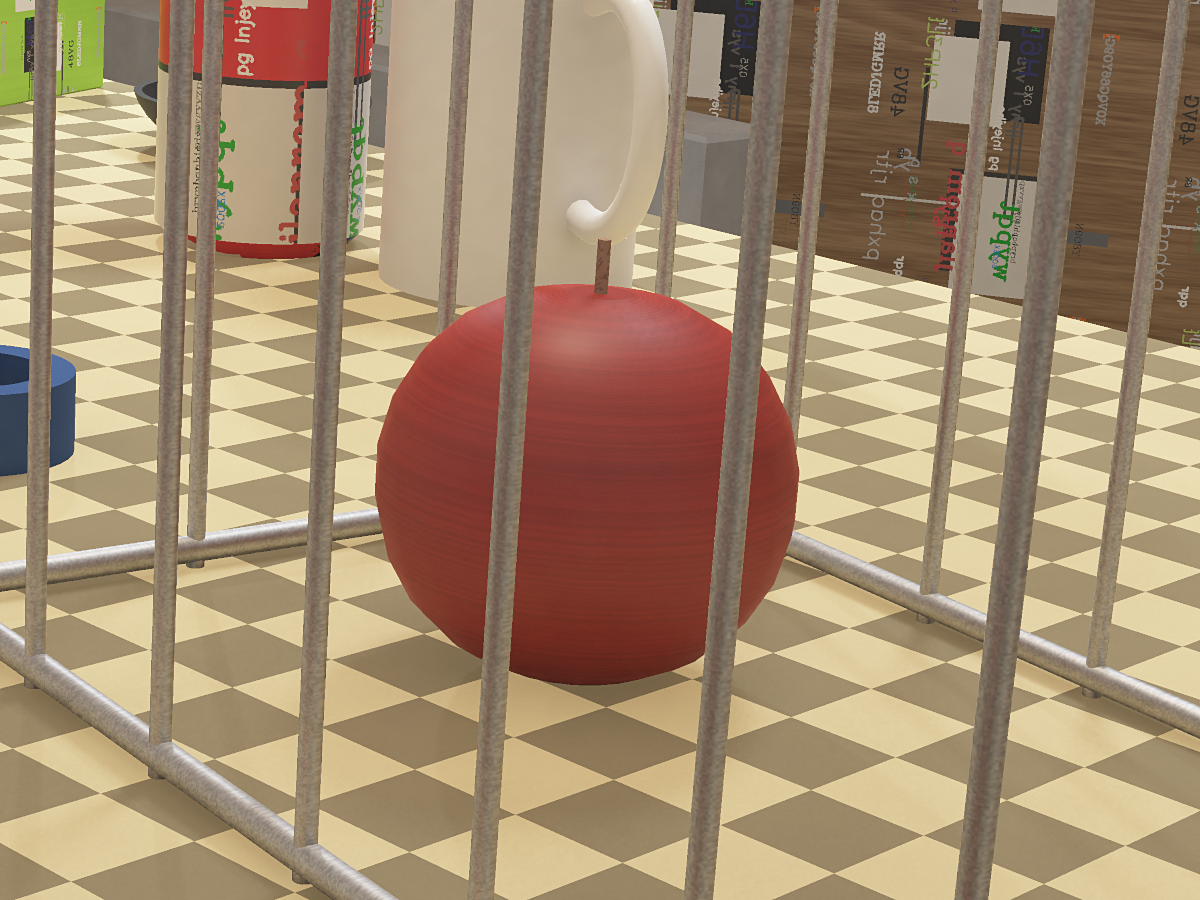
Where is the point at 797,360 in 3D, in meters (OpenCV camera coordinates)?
(0.042, -0.019, 0.607)

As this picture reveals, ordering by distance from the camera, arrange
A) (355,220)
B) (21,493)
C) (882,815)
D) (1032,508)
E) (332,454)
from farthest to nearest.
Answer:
1. (355,220)
2. (21,493)
3. (882,815)
4. (332,454)
5. (1032,508)

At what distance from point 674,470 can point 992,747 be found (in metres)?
0.189

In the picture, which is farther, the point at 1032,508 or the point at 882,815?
the point at 882,815

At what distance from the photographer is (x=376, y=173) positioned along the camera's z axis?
1.019 meters

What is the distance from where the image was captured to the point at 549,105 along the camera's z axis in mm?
813

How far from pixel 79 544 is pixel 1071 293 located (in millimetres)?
2635

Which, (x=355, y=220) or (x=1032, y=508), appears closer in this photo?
(x=1032, y=508)

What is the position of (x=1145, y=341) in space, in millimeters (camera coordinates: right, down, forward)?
(102, -20, 529)

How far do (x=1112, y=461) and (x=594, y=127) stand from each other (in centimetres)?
31.6

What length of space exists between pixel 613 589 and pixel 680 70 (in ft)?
0.552

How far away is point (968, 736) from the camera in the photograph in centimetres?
52.4

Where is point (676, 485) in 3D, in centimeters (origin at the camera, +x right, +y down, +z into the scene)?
(1.4, 0.6, 49.9)

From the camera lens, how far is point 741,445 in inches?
13.56

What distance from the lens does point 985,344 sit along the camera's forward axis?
32.65 inches

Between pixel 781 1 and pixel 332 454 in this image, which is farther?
pixel 332 454

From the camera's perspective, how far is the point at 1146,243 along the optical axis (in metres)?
0.524

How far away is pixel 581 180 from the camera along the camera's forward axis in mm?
824

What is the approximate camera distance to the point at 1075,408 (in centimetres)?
76.4

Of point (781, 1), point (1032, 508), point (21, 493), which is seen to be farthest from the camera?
point (21, 493)

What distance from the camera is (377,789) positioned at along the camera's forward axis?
481mm

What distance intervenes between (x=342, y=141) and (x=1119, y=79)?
2755 mm

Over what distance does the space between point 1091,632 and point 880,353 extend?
271 millimetres
